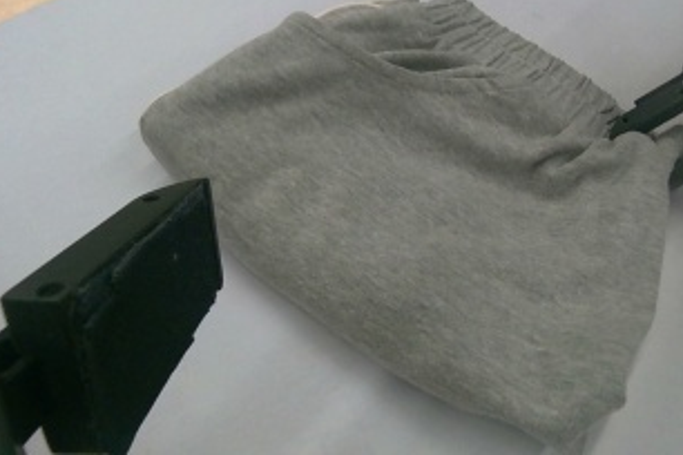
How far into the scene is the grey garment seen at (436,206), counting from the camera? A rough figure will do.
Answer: That's 0.21 meters.
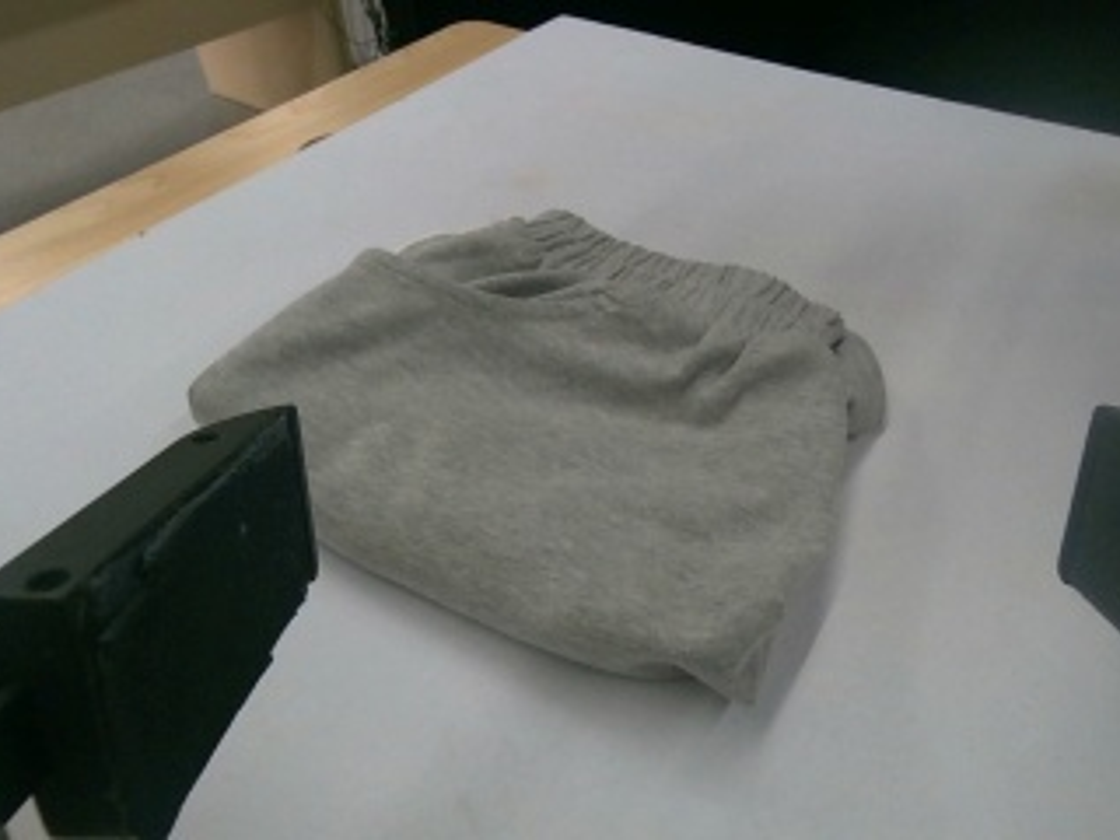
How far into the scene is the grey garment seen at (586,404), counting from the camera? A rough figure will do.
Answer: That's 0.28 meters.
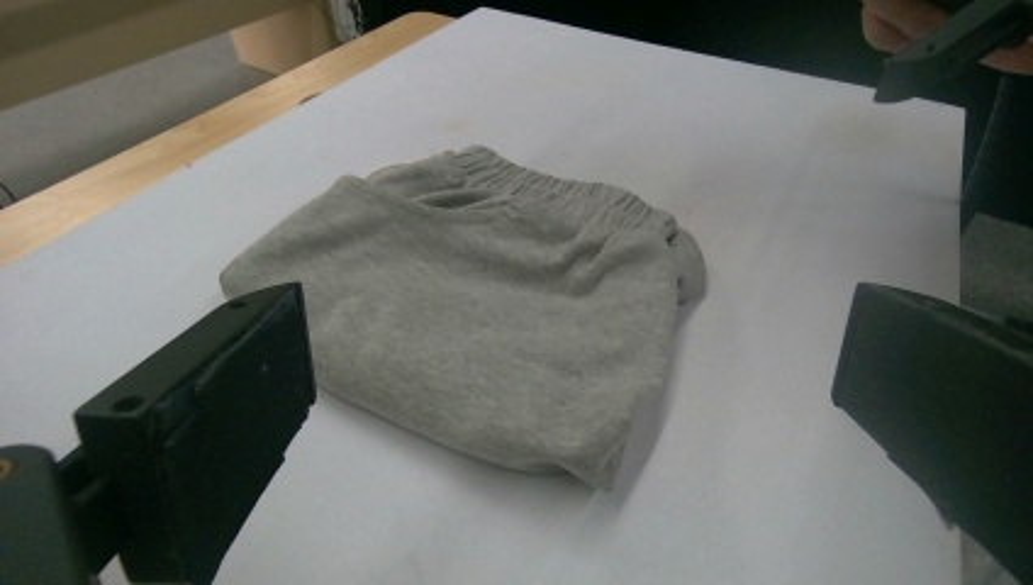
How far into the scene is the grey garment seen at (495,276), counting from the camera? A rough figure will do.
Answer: That's 0.29 meters.
